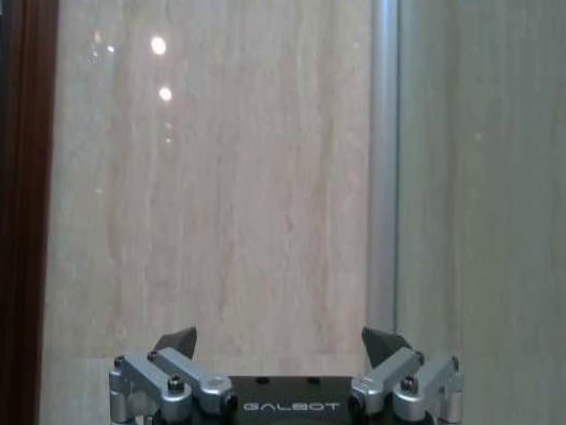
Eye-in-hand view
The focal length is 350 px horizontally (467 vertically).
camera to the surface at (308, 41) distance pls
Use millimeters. 597 mm.
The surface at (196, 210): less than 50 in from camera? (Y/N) Y.
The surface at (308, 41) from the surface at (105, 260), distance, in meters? 0.420 m.
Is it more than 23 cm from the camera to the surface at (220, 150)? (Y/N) Y.
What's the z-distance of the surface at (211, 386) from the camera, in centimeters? 12.5 cm.
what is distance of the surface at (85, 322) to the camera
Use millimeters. 472 mm.
